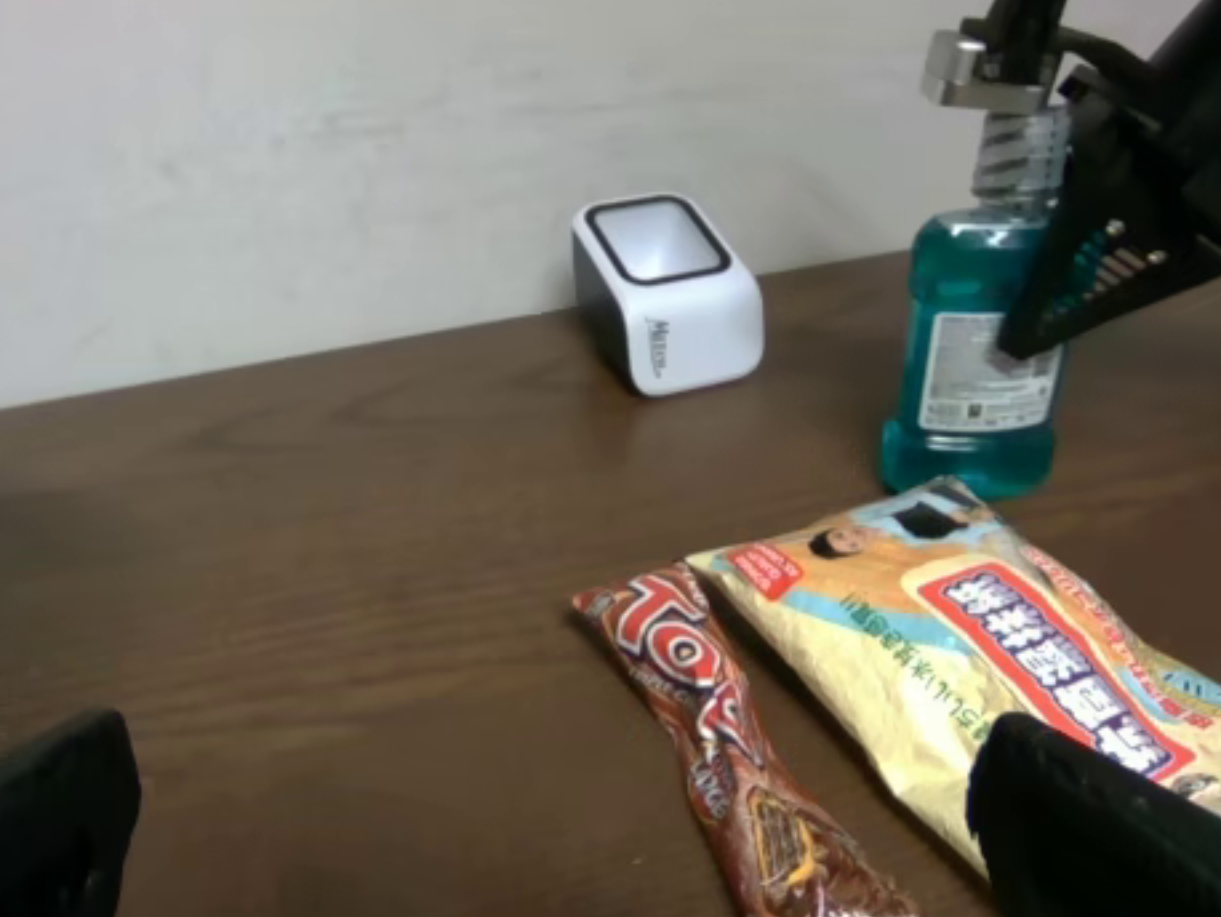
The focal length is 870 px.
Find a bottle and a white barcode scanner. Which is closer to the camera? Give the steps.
Bottle: pixel (971, 430), depth ~ 39.4 cm
White barcode scanner: pixel (667, 291), depth ~ 49.5 cm
Comparison: 39.4 < 49.5
Answer: bottle
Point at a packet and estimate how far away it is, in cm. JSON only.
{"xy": [942, 630], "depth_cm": 28.2}
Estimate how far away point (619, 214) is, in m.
0.546
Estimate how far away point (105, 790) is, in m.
0.090
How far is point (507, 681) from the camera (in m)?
0.333
